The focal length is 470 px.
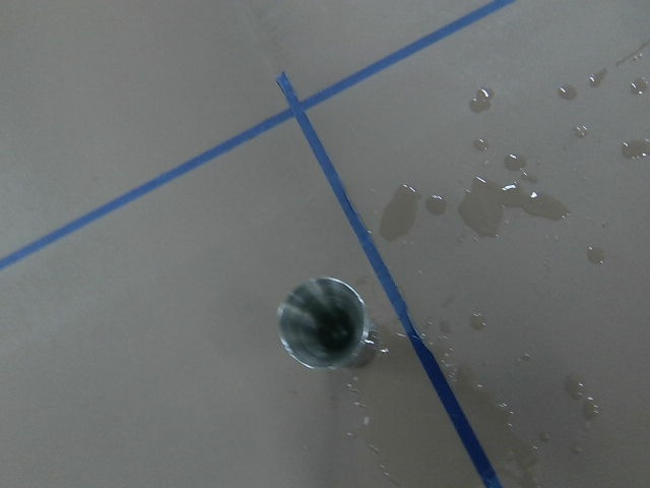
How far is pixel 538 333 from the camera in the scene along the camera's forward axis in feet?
1.101

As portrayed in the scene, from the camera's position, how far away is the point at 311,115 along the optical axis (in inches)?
16.25

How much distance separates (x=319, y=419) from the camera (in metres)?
0.348

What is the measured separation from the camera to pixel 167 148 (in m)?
0.431

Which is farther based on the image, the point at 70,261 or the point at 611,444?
the point at 70,261

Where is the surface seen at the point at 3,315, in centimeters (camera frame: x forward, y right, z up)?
(41.8, -28.6, -6.1)

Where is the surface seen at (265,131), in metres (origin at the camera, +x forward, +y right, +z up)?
(0.417, -0.053, 0.101)

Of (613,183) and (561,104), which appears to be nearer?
(613,183)

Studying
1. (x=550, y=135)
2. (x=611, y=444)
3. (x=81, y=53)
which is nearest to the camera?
(x=611, y=444)

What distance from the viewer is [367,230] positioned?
14.87 inches

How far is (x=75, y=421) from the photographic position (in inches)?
15.03

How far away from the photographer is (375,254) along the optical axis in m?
0.372

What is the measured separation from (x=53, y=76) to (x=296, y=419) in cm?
41.3

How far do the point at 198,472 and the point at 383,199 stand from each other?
0.829ft

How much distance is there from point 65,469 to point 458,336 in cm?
32.5

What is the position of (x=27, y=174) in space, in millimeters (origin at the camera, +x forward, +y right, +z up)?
(452, -286, 69)

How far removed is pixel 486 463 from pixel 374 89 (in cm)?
30.3

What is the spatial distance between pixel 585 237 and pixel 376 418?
0.202 m

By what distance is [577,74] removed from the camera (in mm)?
379

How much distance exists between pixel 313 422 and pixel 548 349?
0.579ft

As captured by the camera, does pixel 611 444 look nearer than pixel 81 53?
Yes

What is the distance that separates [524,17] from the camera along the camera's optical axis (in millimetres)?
400

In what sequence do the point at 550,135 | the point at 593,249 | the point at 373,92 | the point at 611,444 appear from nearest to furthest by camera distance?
the point at 611,444 < the point at 593,249 < the point at 550,135 < the point at 373,92
